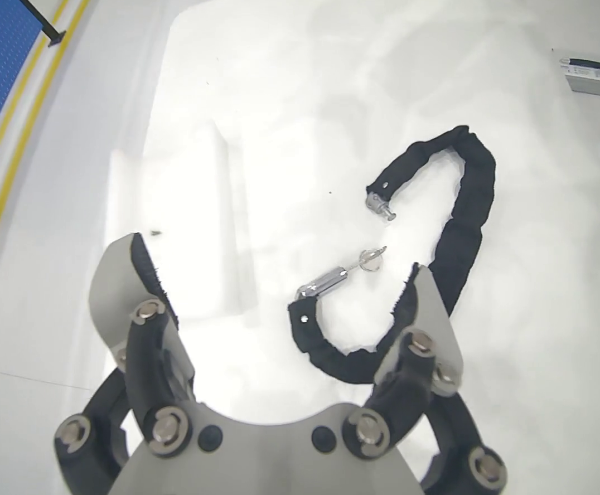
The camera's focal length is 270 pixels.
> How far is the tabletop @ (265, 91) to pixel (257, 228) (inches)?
about 8.8 inches
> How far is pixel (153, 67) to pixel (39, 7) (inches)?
about 56.3 inches
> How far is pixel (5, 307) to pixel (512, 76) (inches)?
about 77.0 inches
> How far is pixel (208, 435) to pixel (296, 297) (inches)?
about 9.5 inches
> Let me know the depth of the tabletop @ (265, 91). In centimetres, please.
about 40.3 centimetres
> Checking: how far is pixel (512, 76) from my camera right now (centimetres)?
about 34.9 centimetres
